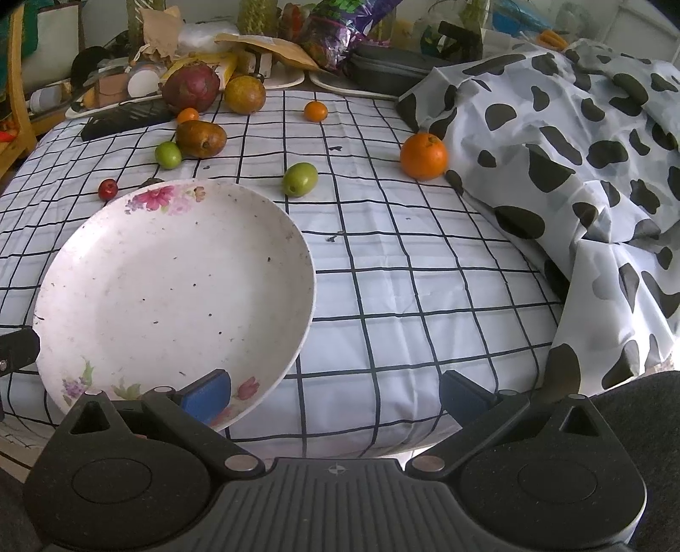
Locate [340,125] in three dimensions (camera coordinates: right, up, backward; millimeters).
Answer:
(6, 219, -368)

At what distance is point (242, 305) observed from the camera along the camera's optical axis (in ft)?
0.68

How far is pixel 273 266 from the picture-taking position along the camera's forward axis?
0.720ft

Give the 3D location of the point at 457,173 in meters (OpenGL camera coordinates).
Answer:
(0.141, 0.142, -0.331)

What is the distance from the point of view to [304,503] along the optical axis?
0.05m

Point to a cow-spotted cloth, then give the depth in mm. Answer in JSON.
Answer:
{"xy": [573, 149], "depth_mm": 308}

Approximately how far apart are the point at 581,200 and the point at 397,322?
0.22 m

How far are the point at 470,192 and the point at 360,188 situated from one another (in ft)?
0.43

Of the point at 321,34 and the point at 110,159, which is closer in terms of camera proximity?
the point at 110,159

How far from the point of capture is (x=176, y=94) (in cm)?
30.2

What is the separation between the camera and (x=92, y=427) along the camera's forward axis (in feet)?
0.21

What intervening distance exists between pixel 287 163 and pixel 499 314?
9.83 inches

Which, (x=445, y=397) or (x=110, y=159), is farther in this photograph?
(x=110, y=159)

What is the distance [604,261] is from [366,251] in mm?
215

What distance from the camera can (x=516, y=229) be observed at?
0.29m

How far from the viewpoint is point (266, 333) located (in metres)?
0.19

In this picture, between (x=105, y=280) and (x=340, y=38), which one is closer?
(x=105, y=280)

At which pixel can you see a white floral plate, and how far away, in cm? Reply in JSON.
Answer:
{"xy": [169, 297], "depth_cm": 20.1}

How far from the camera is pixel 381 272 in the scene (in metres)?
0.24
